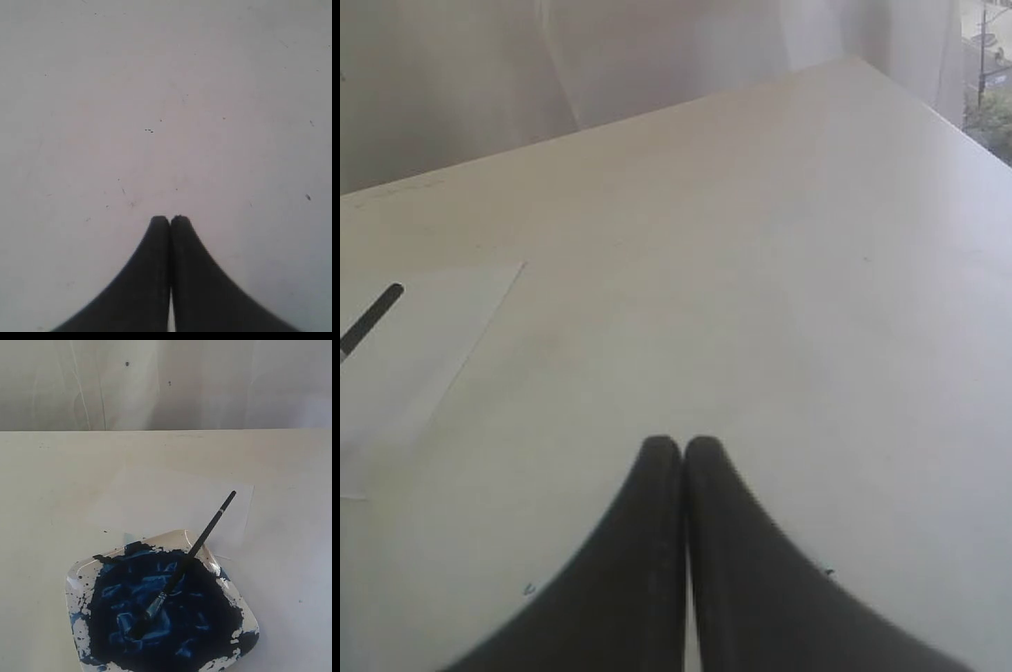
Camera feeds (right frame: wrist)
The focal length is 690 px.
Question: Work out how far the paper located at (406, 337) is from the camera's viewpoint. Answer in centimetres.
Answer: 46.5 cm

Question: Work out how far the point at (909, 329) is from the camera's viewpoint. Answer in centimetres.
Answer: 36.7 cm

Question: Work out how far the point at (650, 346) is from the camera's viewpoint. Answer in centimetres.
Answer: 40.1 cm

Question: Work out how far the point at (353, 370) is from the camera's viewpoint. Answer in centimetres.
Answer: 44.8 cm

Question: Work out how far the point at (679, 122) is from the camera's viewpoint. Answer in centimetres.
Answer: 65.8 cm

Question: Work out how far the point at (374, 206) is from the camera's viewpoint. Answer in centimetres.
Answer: 65.8 cm

